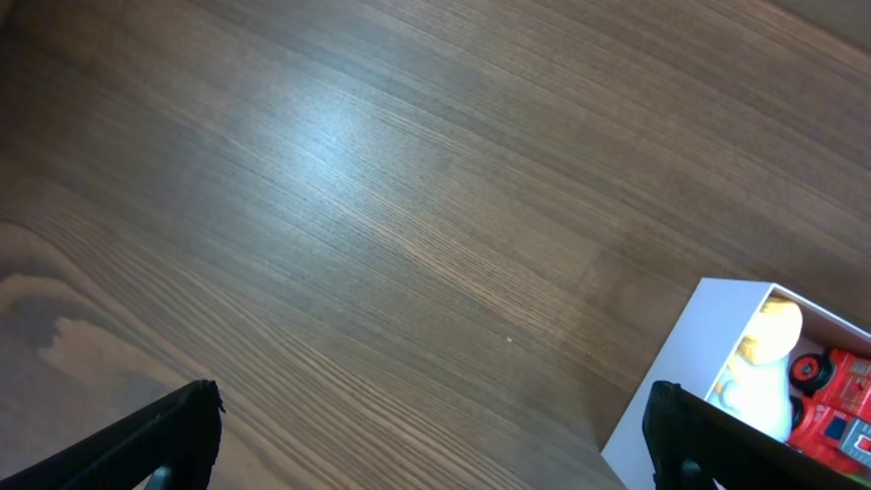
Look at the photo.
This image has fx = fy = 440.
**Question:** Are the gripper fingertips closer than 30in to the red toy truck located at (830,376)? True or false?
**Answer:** true

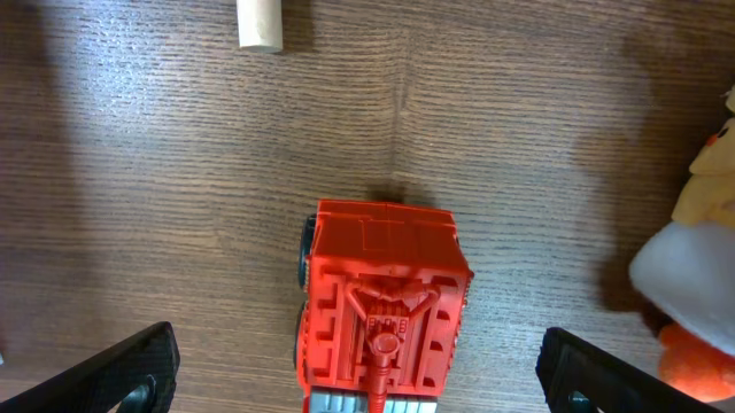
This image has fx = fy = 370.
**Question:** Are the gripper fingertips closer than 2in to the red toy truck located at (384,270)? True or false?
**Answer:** true

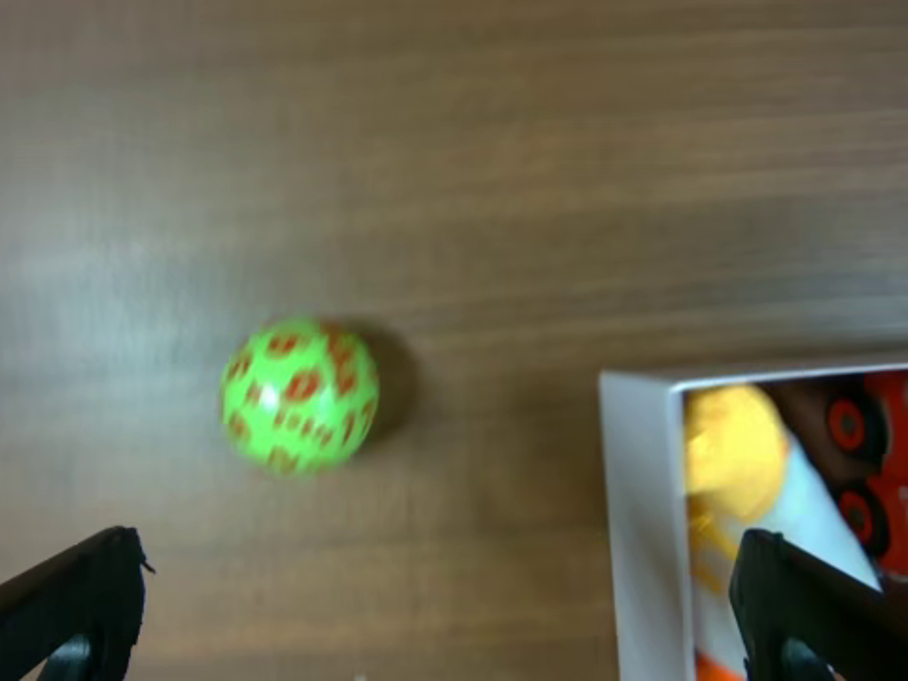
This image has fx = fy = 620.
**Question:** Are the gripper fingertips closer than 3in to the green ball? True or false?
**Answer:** false

